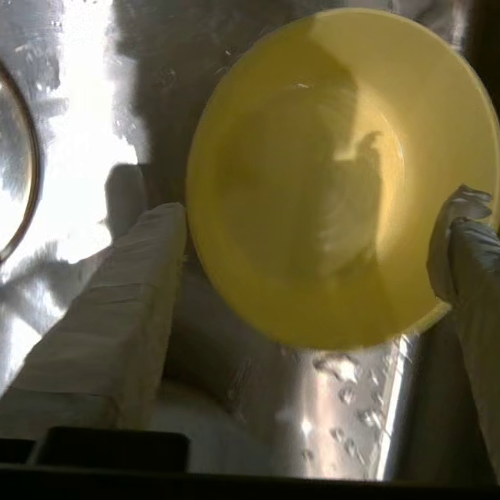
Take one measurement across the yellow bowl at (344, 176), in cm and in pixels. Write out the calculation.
Real span ≈ 12.5 cm
Endpoints: (256, 328), (429, 31)
Span in pixels = √((429 - 256)² + (328 - 31)²) = 344 px
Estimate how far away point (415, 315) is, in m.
0.178
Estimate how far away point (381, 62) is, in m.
0.170
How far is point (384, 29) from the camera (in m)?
0.158
